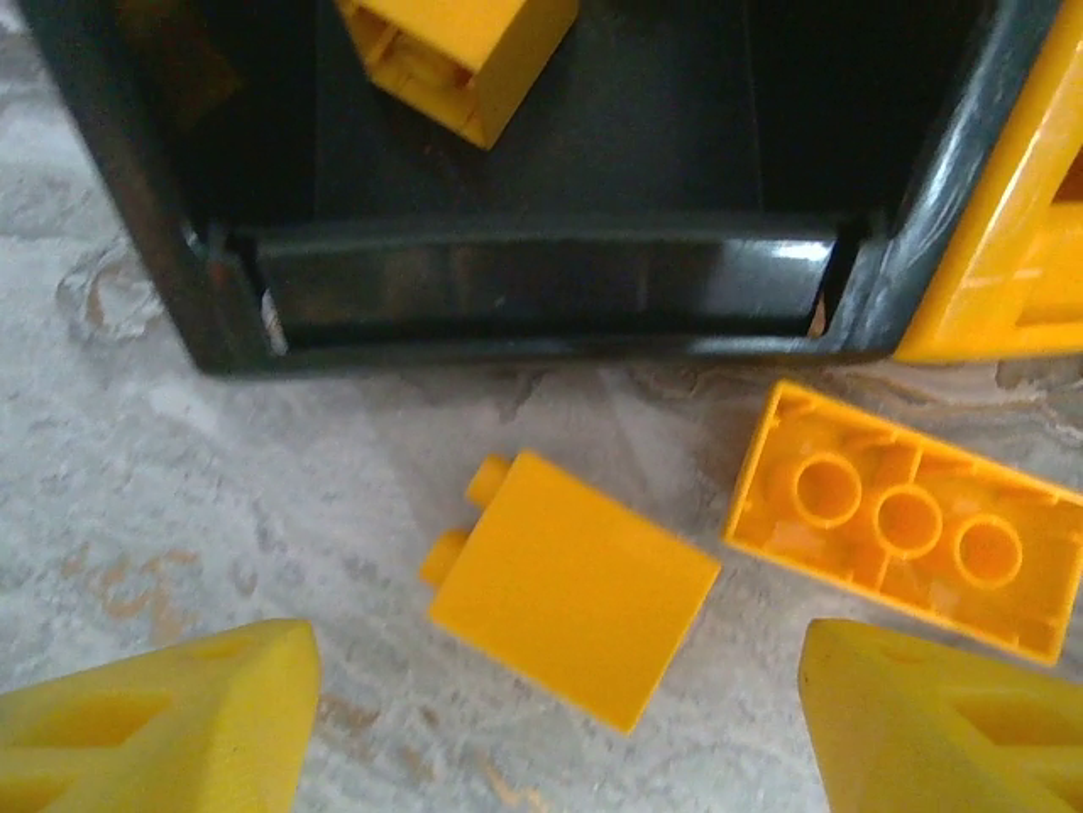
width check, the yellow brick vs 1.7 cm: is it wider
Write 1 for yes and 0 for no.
1
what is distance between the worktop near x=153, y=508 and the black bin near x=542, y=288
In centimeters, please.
9.5 cm
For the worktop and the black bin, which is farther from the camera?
The worktop sits farther back.
